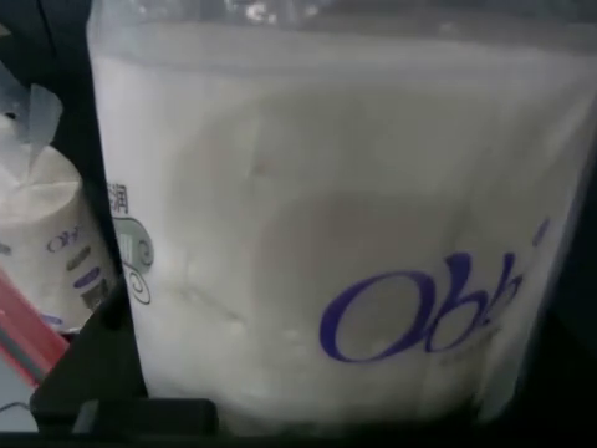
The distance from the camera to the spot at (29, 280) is 0.29 metres.
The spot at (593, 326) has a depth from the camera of 0.38 metres.
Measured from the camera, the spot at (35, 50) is 0.68 metres away.
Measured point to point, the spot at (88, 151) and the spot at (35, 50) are 0.30 metres apart.
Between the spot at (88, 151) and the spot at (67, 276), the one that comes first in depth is the spot at (67, 276).
